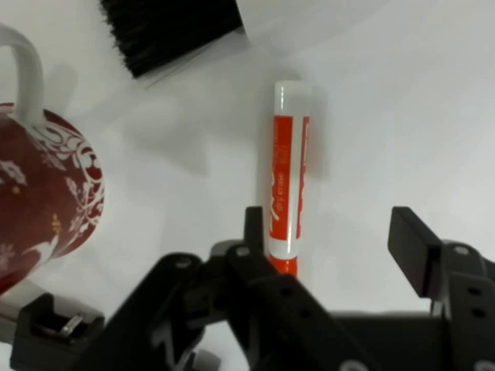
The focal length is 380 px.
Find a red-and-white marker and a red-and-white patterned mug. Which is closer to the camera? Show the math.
Red-and-white marker: pixel (289, 170), depth ≈ 19.2 cm
Red-and-white patterned mug: pixel (42, 191), depth ≈ 16.1 cm
Compare the depths: 16.1 < 19.2
Closer to the camera: red-and-white patterned mug
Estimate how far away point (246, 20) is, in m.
0.17
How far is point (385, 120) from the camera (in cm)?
19.9
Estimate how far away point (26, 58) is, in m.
0.15
